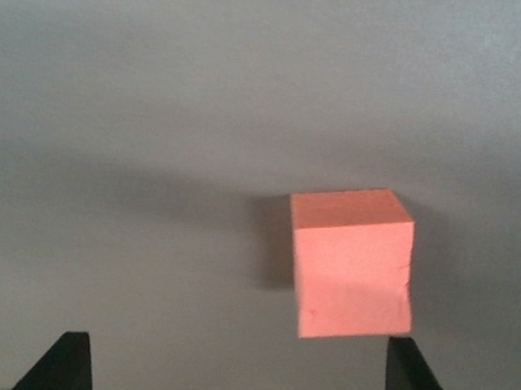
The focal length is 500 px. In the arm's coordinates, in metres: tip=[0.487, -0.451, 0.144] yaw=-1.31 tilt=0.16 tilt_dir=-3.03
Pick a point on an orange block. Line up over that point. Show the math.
Orange block: at (351, 262)
Where the gripper would land: (259, 220)
Gap right in the image ≈ 0.048 m
Gap up in the image ≈ 0.000 m
Image right, in the arm's axes = (cos(yaw), sin(yaw)) = (cos(-1.31), sin(-1.31)) = (0.258, -0.966)
Image up, in the arm's axes = (-sin(yaw), cos(yaw)) = (0.966, 0.258)
Move = gap right · image right + gap up · image up = 0.048 · (0.258, -0.966) + 0.000 · (0.966, 0.258) = (0.012, -0.046) m
Goal = tip + move = (0.487, -0.451) + (0.012, -0.046) = (0.499, -0.497) m
Distance to move = √(0.012² + (-0.046)²) = 0.048 m
Already lined up (within 0.02 m)? 0.048 ≥ 0.02, so no
